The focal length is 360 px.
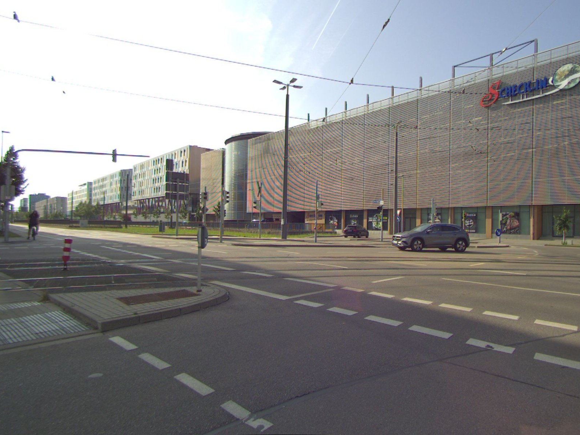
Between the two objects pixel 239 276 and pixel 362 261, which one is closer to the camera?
pixel 239 276

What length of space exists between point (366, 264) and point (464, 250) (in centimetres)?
991

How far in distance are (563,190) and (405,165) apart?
2224 cm

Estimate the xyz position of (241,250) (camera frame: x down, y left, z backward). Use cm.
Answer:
(142, 216, -1587)

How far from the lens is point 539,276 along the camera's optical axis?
963 cm

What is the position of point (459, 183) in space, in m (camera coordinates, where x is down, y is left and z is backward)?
(-4.80, -25.16, -53.64)

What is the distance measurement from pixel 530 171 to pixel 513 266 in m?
43.2

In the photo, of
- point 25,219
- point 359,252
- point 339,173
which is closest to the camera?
point 359,252

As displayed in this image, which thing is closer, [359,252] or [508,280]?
[508,280]

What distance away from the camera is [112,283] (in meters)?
7.39

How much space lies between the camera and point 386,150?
6332 cm

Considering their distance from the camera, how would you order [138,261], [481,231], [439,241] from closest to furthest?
[138,261]
[439,241]
[481,231]

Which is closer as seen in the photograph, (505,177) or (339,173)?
(505,177)

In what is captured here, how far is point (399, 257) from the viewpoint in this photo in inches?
578

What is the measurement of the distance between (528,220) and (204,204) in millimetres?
43722

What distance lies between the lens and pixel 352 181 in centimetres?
6896

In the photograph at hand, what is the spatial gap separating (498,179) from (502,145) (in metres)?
4.57

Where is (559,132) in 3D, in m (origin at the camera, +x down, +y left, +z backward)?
(-10.10, -33.37, -44.76)

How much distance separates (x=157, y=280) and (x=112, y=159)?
1922cm

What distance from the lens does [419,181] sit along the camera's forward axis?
59.0 m

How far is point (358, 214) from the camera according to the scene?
68.2 metres

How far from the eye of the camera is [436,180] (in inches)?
2223

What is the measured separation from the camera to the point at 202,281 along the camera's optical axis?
7.97m
